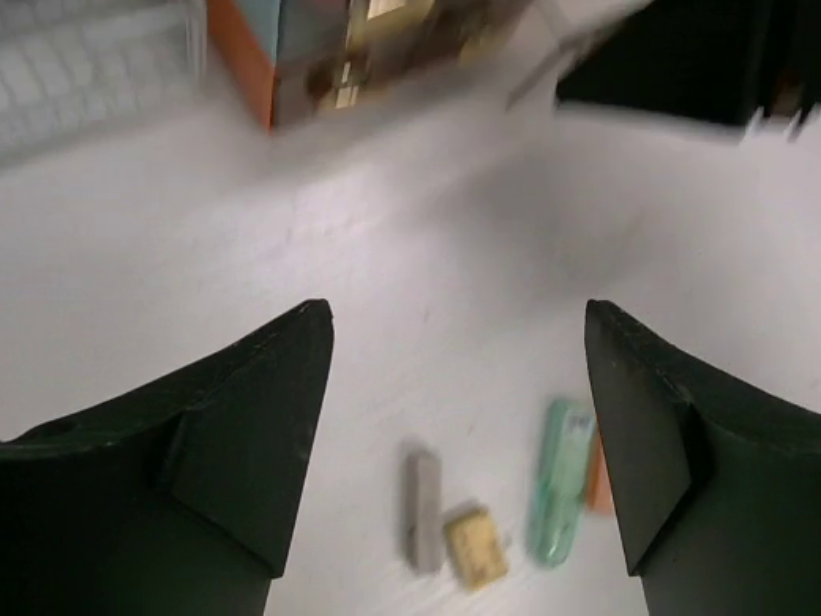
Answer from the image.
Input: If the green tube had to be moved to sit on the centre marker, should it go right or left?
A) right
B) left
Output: B
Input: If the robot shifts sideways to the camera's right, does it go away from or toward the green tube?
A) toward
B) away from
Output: A
